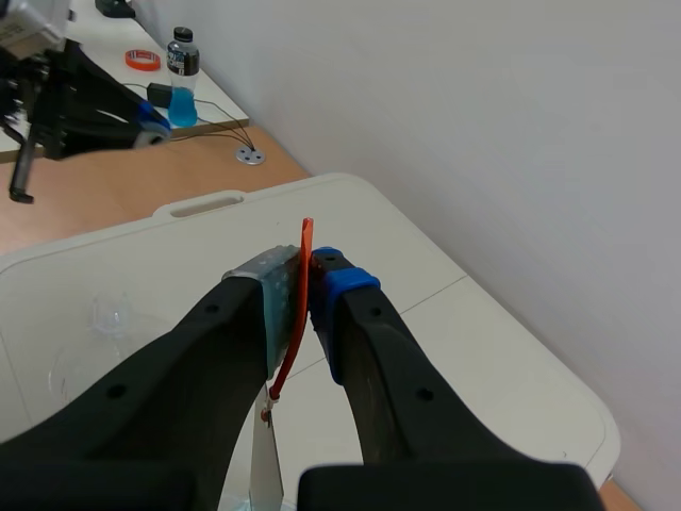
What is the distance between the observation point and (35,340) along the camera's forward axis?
0.379 m

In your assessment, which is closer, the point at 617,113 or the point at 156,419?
the point at 156,419

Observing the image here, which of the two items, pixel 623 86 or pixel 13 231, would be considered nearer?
pixel 623 86

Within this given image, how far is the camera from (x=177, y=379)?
6.9 cm

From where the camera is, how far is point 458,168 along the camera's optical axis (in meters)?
0.713

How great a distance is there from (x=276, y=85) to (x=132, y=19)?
701 millimetres

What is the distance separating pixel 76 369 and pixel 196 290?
0.137 metres

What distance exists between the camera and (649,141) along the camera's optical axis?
503 millimetres

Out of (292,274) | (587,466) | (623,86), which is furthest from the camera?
(623,86)

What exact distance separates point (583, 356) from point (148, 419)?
0.735 metres

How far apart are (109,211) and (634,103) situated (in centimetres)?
85.3

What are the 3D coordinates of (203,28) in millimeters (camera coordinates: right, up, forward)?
(-399, 626, 1148)

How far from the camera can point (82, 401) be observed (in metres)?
0.060

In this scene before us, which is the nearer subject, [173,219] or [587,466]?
[587,466]

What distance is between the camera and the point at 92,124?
0.961ft

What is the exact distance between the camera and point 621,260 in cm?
57.0

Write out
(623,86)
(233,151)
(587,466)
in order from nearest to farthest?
(587,466) → (623,86) → (233,151)

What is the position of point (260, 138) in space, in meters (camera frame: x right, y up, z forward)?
(-0.223, 0.293, 1.069)

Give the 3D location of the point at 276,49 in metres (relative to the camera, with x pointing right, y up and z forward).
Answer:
(-0.163, 0.469, 0.954)

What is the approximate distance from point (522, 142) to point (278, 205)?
0.374m

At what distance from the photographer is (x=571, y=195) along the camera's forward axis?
59.0cm

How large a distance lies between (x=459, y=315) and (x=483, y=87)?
13.82 inches

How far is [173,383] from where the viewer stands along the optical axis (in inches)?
2.69
